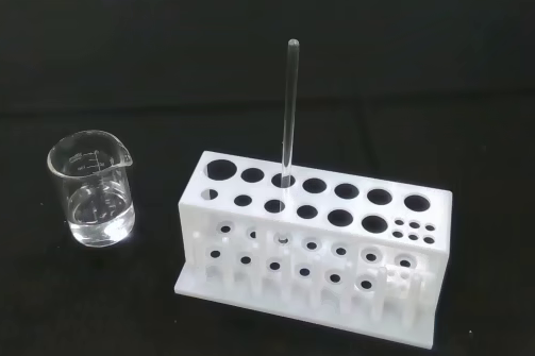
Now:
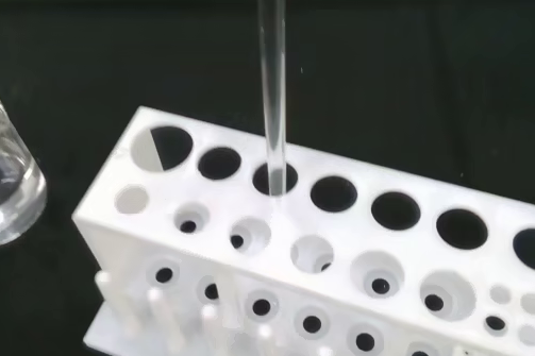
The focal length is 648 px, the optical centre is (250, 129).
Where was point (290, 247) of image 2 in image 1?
[295, 209]
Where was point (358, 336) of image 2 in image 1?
[331, 275]
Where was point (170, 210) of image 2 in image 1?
[230, 197]
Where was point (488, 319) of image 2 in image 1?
[394, 232]
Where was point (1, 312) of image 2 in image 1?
[119, 279]
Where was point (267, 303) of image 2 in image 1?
[277, 264]
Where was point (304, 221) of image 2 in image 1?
[301, 198]
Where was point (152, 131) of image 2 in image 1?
[213, 162]
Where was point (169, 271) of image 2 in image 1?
[218, 252]
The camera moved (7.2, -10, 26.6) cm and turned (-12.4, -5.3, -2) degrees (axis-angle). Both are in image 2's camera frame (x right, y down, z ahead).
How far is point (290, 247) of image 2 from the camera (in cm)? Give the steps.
Match in image 1: (295, 209)
Lens distortion: small
Corrected for the turn = (295, 209) rotated by (12.4, 5.3, 2) degrees = (355, 71)
Shift in y = 71 − 247 = -176 px
Pixels from centre = 71 − 129 = -58 px
Depth = (focal length × move down − pixels from centre × move ahead) / shift = (648 × (-10) − (-58) × 26.6) / (-176) = (-6480 − (-1542.8)) / (-176) = -4937.2 / (-176) = 28.1 cm
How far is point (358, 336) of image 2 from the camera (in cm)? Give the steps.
Match in image 1: (331, 275)
Lens distortion: small
Corrected for the turn = (331, 275) rotated by (12.4, 5.3, 2) degrees = (387, 137)
Shift in y = 137 − 336 = -199 px
Pixels from centre = 137 − 129 = 8 px
Depth = (focal length × move down − pixels from centre × move ahead) / shift = (648 × (-10) − 8 × 26.6) / (-199) = (-6480 − 212.8) / (-199) = -6692.8 / (-199) = 33.6 cm
